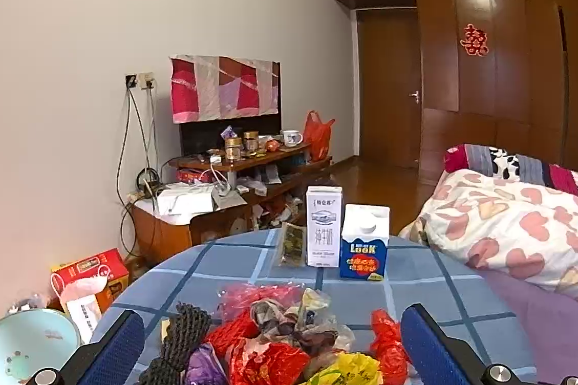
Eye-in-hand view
How far is the white carton @ (323,200) to the red plastic bag @ (388,350)? A rough figure will do. Tell me briefly. They're about 26 cm apart.
In this image, which is closer: the red plastic bag @ (388,350) or the heart-print quilt @ (482,233)? Tell me briefly. It looks like the red plastic bag is nearer.
The white carton @ (323,200) — how wide is it in reality? A rough figure will do. Tell me briefly. Maybe 5 cm.
